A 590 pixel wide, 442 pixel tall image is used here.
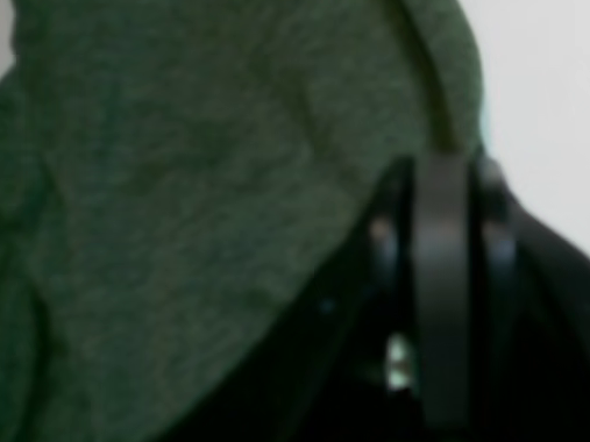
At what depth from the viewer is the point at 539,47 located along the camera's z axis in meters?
0.104

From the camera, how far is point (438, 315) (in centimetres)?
9.2

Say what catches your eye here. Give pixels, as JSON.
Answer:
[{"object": "cloth", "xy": [183, 123]}]

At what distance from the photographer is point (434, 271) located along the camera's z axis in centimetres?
9.1

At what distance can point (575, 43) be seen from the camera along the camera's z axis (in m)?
0.101

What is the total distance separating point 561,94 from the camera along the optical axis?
0.331 ft

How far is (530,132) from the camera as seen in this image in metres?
0.103

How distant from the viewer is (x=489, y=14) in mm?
111
